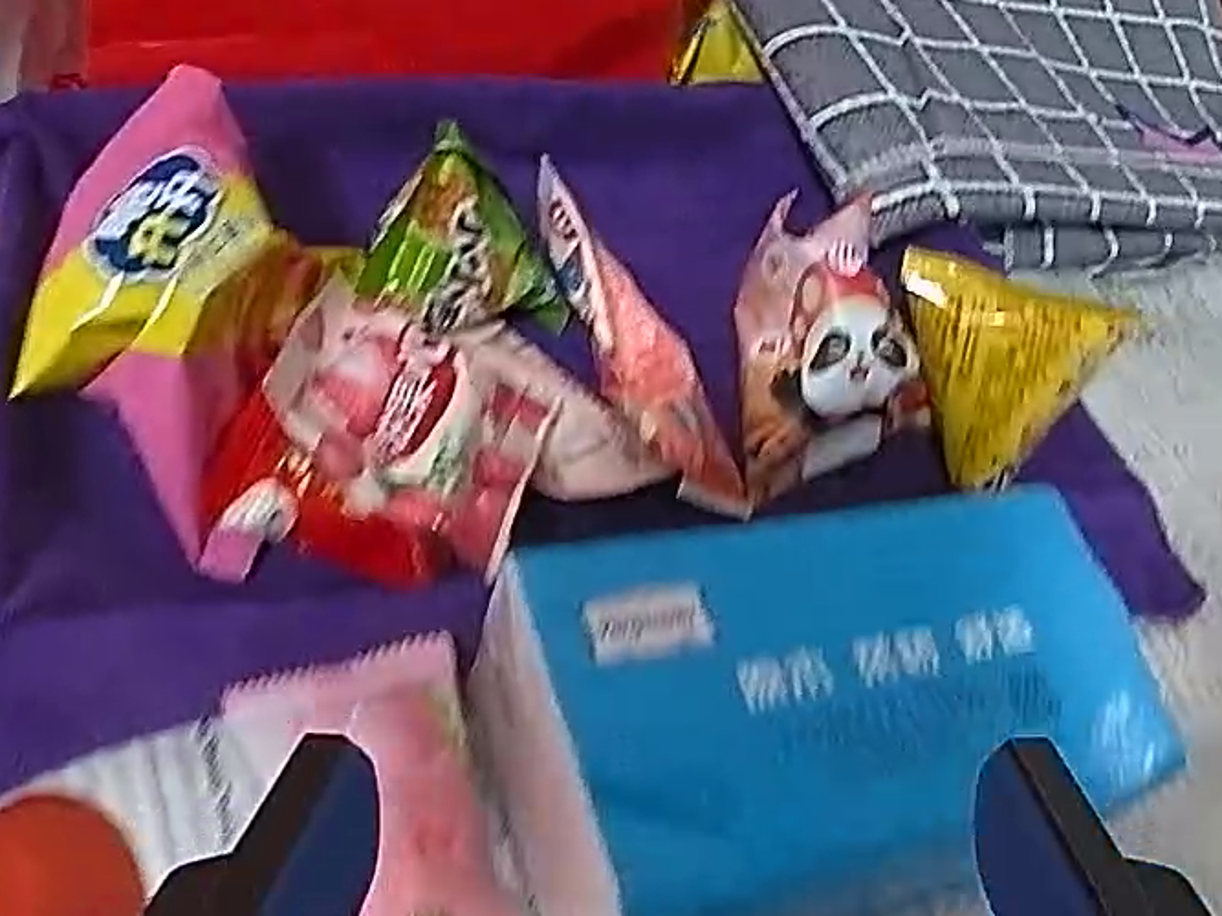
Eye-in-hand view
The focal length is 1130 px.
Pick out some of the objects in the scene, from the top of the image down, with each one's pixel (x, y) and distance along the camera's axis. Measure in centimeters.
green snack packet: [449, 250]; 30.5 cm
panda snack packet: [145, 251]; 24.6 cm
panda snack packet: [1006, 358]; 32.0 cm
panda snack packet: [830, 361]; 32.8 cm
panda snack packet: [645, 369]; 33.0 cm
pink snack packet: [413, 431]; 26.3 cm
red candy packet: [259, 490]; 26.0 cm

